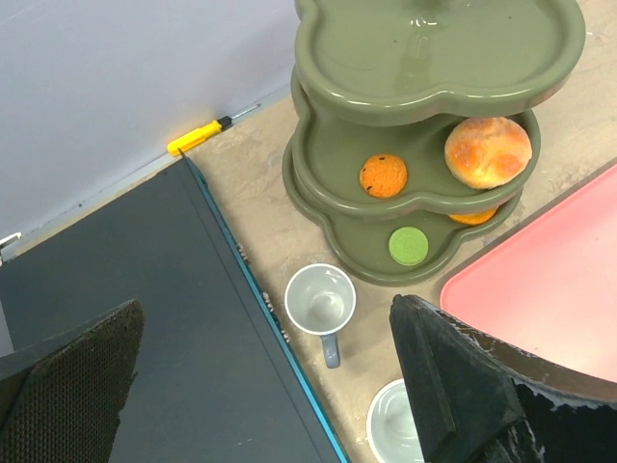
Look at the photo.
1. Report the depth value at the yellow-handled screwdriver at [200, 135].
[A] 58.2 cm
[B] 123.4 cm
[A] 58.2 cm
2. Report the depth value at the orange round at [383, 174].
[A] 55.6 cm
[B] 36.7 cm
[B] 36.7 cm
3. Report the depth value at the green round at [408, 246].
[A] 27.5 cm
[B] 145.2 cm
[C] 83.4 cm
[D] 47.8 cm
[D] 47.8 cm
